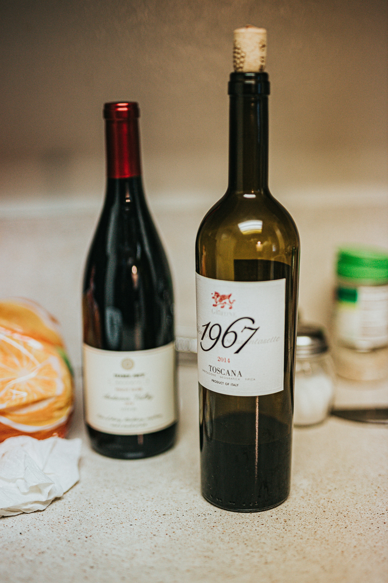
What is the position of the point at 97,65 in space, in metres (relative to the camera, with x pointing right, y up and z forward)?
(-0.13, 0.31, 0.73)

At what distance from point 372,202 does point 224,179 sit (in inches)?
9.4

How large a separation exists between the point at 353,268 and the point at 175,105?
0.35 metres

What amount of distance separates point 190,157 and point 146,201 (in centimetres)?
13

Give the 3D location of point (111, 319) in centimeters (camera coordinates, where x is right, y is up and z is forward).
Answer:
(-9, -3, 60)

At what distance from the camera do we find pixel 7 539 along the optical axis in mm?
476

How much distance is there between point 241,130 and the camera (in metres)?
0.45

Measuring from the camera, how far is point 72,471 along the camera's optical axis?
57 centimetres

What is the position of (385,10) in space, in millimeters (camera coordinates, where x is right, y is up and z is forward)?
(271, 397, 750)

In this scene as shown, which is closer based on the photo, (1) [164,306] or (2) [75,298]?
(1) [164,306]

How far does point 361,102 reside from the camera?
792 mm

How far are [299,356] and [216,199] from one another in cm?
27

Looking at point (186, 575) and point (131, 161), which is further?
point (131, 161)

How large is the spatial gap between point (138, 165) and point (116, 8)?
0.27m

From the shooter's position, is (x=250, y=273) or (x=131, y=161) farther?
(x=131, y=161)

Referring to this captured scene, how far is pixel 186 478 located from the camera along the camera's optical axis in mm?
577

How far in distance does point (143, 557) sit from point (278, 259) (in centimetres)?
28

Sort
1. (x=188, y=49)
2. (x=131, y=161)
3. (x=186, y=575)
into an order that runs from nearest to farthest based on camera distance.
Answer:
(x=186, y=575) < (x=131, y=161) < (x=188, y=49)

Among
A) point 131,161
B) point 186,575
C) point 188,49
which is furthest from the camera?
point 188,49

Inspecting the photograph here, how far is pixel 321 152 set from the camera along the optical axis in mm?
803

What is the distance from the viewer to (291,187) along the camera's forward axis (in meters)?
0.81

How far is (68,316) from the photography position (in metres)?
0.80

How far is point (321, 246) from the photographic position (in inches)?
32.9
